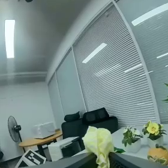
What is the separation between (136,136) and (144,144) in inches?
4.05

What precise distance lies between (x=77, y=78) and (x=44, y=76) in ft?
8.000

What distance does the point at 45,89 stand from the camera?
3568 millimetres

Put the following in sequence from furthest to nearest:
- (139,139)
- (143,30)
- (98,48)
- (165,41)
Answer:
(98,48), (143,30), (165,41), (139,139)

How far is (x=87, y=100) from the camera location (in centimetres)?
151.7

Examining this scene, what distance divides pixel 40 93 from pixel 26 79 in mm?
741

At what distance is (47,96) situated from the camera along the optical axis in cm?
348.3

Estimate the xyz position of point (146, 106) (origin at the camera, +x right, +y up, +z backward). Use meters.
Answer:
(0.614, -0.198, -0.736)

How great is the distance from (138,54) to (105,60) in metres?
0.455

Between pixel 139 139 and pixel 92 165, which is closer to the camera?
pixel 92 165

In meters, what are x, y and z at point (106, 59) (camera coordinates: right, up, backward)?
(0.288, 0.331, -1.203)

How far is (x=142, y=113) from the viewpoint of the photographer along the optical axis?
763 mm

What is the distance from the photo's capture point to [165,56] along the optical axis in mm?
621

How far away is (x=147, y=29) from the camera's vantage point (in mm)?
760

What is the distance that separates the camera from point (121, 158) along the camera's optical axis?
0.207 feet

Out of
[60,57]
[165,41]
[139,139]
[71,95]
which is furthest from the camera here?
[60,57]

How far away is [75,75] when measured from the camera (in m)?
1.842

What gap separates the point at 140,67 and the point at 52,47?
265.7 centimetres

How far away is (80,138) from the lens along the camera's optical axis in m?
0.992

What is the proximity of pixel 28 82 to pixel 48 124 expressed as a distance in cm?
234.8

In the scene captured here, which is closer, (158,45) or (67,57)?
(158,45)

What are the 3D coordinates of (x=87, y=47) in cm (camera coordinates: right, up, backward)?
(5.3, 61.3, -155.4)
